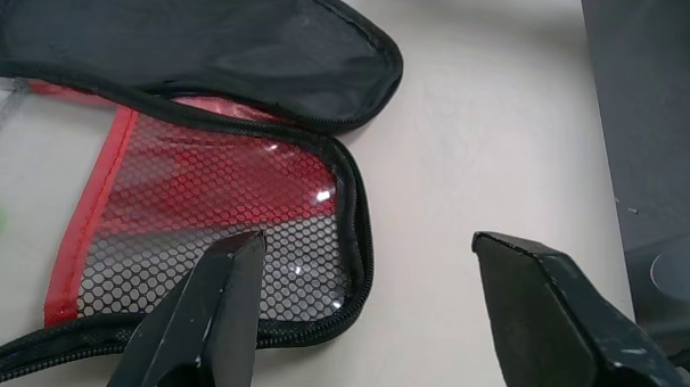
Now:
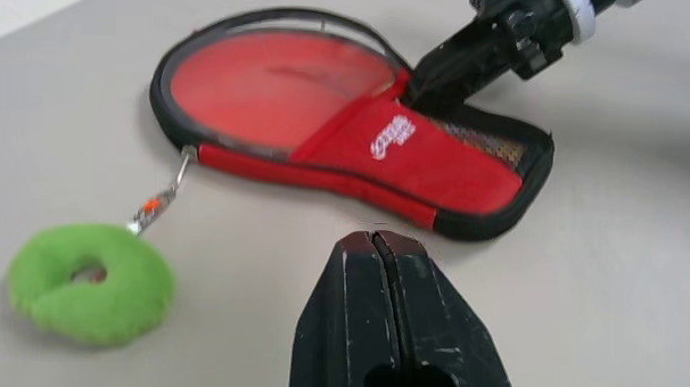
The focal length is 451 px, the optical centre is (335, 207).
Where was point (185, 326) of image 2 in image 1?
[14, 255]
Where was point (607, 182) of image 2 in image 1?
[456, 75]
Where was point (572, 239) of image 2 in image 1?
[422, 129]
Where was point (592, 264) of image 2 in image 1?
[441, 149]
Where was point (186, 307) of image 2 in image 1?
[15, 237]
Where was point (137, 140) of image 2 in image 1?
out of view
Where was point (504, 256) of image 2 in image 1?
[358, 150]
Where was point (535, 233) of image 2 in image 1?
[388, 127]
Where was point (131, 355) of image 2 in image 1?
out of view
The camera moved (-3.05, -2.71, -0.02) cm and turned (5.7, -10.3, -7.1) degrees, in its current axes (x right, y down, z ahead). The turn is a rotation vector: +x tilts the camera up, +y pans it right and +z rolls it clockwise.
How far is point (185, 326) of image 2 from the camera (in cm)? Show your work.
Same point in image 1: (14, 255)
Lens distortion: small
Without the rotation = (14, 255) rotated by (-5.7, 10.3, 7.1) degrees = (115, 262)
Disparity in x = 115 - 185 = -70 px
Pixels from centre = 115 - 335 = -220 px
Depth = (focal length × move right - pixels from centre × move ahead) / disparity = (451 × (-3.05) - (-220) × (-0.02)) / (-70) = (-1375.55 - 4.4) / (-70) = -1379.95 / (-70) = 19.7 cm
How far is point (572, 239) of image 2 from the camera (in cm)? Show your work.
Same point in image 1: (422, 129)
Lens distortion: small
Without the rotation = (422, 129) rotated by (-5.7, 10.3, 7.1) degrees = (515, 189)
Disparity in x = 515 - 572 = -57 px
Pixels from centre = 515 - 335 = 180 px
Depth = (focal length × move right - pixels from centre × move ahead) / disparity = (451 × (-3.05) - 180 × (-0.02)) / (-57) = (-1375.55 - (-3.6)) / (-57) = -1371.95 / (-57) = 24.1 cm
